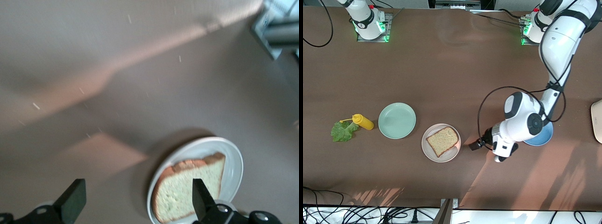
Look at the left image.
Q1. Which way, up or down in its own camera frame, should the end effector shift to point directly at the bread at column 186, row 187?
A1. down

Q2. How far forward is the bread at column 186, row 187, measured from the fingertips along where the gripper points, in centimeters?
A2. 15.0 centimetres

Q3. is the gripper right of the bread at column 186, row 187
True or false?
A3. false

